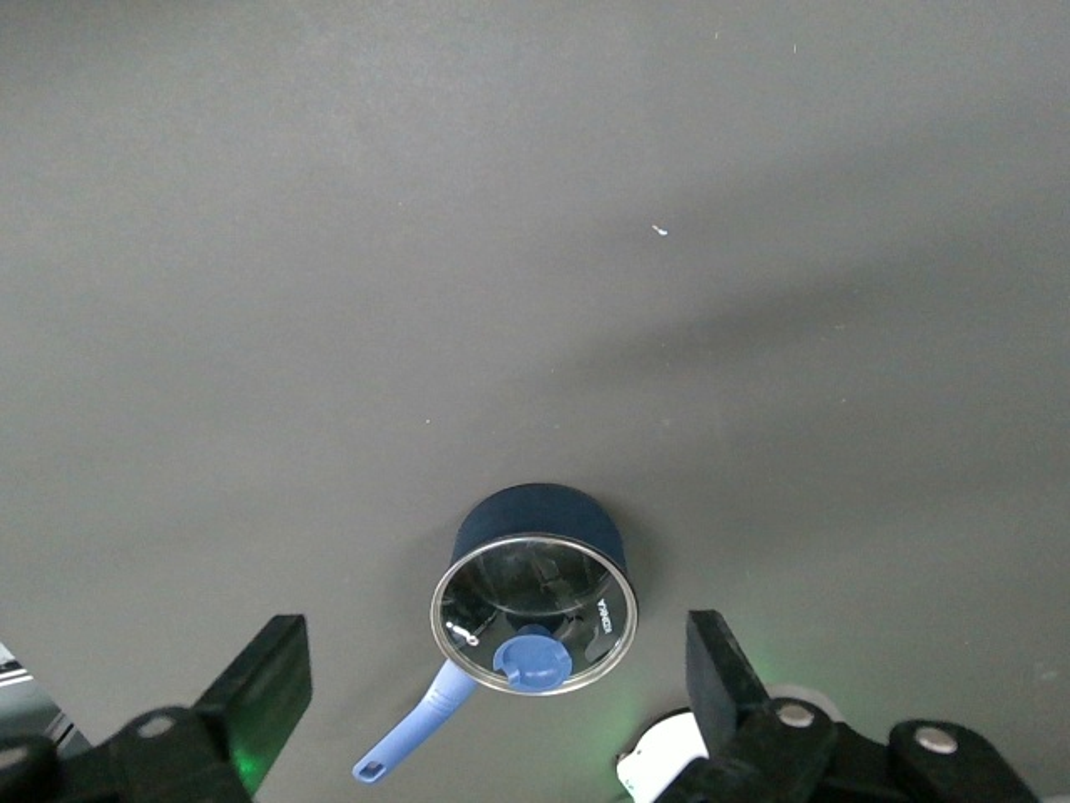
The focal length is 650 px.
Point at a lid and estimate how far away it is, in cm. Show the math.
Pixel: (532, 611)
Edge pixels: (432, 613), (636, 613)
Size in pixels = 636 - 432 = 204 px
True size ~ 17.0 cm
Distance = focal length * true size / size in pixels = 650 * 17.0 / 204 = 54.2 cm
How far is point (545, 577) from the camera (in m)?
0.525
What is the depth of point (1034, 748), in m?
0.708
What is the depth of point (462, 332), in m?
0.522
